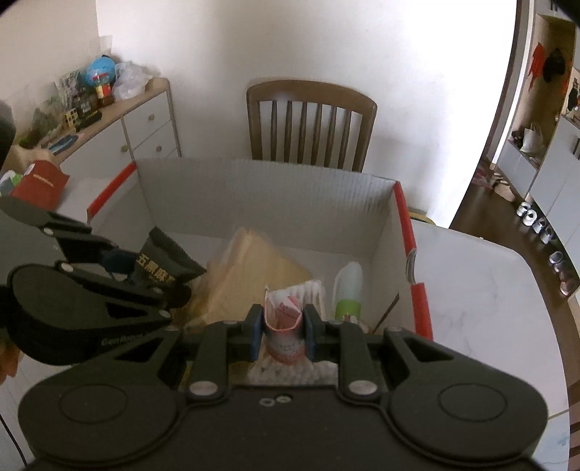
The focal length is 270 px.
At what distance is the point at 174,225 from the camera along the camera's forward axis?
0.316 m

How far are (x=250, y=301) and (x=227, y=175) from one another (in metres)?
0.129

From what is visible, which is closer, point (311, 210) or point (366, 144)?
point (311, 210)

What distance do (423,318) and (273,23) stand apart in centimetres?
95.5

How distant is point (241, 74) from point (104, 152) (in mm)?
548

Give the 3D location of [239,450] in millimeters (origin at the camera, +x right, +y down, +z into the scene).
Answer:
(-8, 37, 38)

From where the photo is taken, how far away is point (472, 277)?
0.285 m

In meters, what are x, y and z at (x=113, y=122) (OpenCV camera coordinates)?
(-0.525, -0.380, 0.636)

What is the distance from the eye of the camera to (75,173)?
0.529 meters

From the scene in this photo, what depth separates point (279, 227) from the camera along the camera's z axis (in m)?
0.291

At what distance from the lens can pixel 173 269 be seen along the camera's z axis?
186 mm

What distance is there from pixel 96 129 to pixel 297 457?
0.857 meters

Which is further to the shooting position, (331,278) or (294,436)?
(331,278)

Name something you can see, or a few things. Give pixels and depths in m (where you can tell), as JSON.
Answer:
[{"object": "white-and-green bottle", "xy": [348, 286], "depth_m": 0.203}, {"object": "red bag", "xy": [40, 181]}, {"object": "small pink-and-white packet", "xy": [283, 319], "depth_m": 0.132}, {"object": "wooden chair", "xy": [311, 92], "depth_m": 0.817}, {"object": "white table", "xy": [471, 275], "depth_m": 0.286}]

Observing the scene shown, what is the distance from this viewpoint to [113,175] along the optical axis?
0.695 meters

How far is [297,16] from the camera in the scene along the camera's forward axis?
2.098ft

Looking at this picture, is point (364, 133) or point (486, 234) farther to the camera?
point (486, 234)

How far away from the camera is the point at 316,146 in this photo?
96.7 cm
